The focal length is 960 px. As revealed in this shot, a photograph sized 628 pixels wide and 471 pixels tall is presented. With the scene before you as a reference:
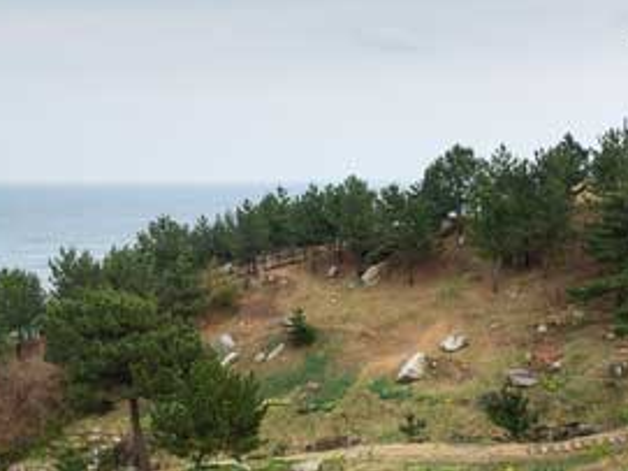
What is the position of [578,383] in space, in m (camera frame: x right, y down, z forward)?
(13.12, 7.55, 50.22)

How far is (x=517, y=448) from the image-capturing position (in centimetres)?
3849

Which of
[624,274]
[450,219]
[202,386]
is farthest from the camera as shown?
[450,219]

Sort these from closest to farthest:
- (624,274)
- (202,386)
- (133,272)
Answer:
1. (202,386)
2. (624,274)
3. (133,272)

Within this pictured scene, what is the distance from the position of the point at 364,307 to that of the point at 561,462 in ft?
104

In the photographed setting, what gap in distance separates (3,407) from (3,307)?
26.4ft

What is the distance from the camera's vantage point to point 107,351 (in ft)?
132

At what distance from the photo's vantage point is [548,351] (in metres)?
54.5

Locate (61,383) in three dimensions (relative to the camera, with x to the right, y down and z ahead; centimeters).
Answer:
(-1617, 952, 5961)

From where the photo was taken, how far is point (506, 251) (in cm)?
6233

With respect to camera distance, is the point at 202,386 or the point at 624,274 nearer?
the point at 202,386

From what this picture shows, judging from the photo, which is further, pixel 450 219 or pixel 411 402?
pixel 450 219

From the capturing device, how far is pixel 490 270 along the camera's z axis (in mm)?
66984

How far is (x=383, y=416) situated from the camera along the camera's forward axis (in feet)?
164

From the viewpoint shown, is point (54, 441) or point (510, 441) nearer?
point (510, 441)

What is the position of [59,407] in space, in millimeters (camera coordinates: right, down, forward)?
(-16251, 10970, 59318)

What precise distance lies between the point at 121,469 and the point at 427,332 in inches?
886

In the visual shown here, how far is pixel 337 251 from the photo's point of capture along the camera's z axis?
77.5m

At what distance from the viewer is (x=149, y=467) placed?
144 ft

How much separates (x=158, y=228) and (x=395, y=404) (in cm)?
3164

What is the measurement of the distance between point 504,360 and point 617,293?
23.7 ft

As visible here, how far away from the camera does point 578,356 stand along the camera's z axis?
2093 inches

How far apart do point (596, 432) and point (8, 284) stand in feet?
135
